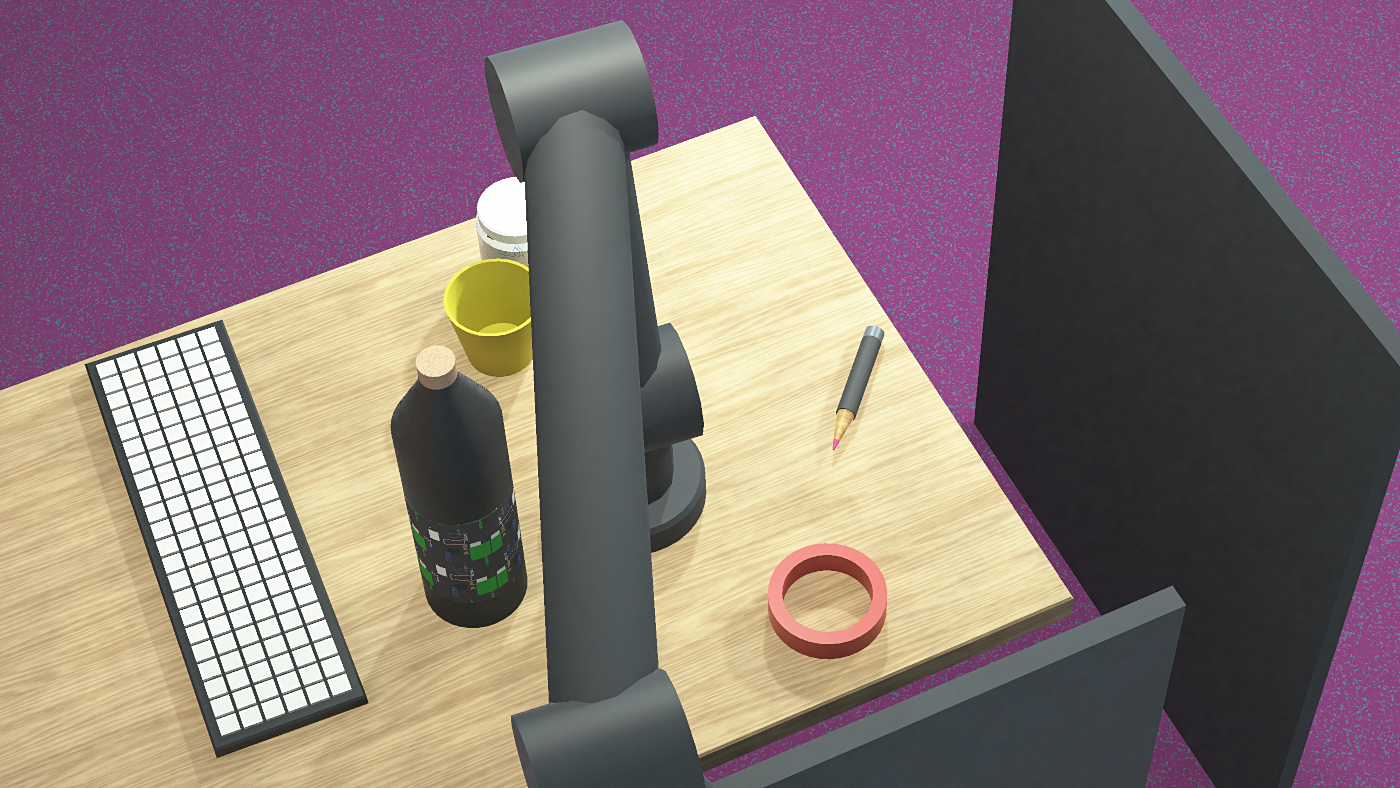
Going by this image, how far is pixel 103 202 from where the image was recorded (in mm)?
3407

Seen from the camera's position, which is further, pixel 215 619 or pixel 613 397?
pixel 215 619

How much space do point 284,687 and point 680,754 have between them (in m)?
0.531

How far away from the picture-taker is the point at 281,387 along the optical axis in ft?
7.657

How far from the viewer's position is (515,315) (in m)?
2.356

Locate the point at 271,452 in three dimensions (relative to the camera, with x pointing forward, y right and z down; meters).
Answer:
(2.273, -0.378, 0.052)

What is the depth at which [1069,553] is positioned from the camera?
9.846 ft

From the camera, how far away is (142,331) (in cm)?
327.3

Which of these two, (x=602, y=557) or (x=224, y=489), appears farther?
(x=224, y=489)

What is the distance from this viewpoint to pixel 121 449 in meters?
2.280

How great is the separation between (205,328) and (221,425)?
0.381 ft

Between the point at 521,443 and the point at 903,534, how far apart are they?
0.349 metres

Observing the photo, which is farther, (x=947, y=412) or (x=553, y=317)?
(x=947, y=412)

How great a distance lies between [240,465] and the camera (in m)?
2.262

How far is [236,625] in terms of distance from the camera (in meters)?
2.162

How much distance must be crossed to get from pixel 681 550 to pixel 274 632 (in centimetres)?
35.1

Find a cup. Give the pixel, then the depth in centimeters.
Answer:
(492, 315), 235.8 centimeters

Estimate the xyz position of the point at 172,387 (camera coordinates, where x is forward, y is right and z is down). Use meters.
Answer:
(2.316, -0.473, -0.006)
